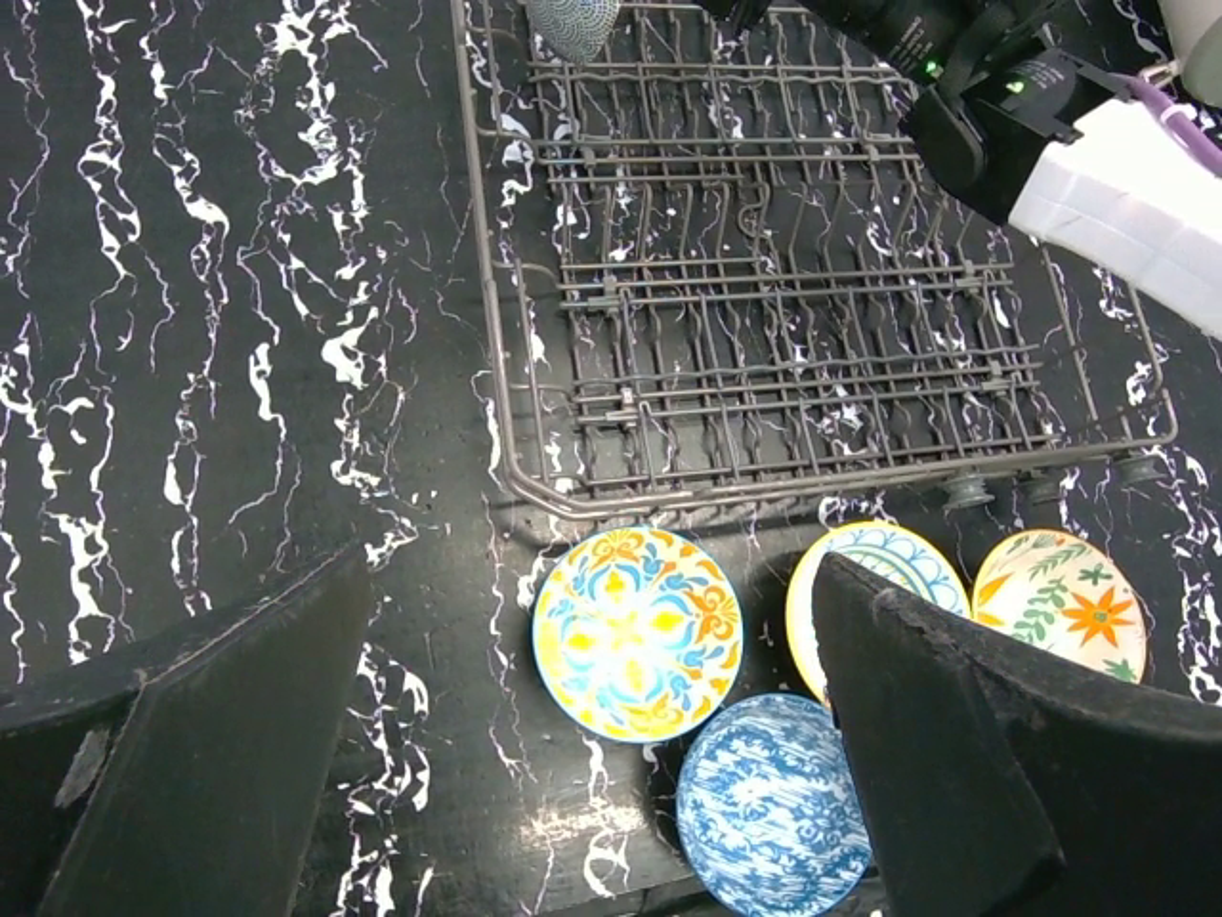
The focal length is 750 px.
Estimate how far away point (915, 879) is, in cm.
10.2
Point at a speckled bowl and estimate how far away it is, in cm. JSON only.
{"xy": [774, 839], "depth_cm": 44.5}
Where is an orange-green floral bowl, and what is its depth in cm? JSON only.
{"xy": [638, 619], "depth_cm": 46.9}
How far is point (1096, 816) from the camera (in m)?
0.07
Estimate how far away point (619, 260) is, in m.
0.54
